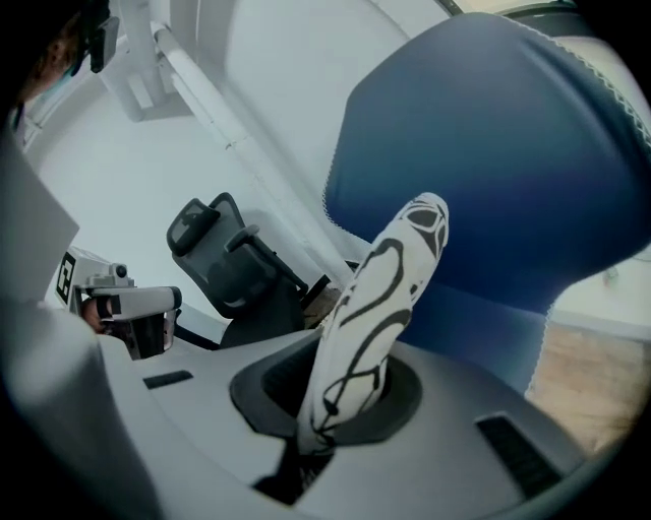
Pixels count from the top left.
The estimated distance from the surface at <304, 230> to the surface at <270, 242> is 479 millimeters.
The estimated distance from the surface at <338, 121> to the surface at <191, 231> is 857 millimeters.
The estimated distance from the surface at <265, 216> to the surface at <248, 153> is 559 millimeters.
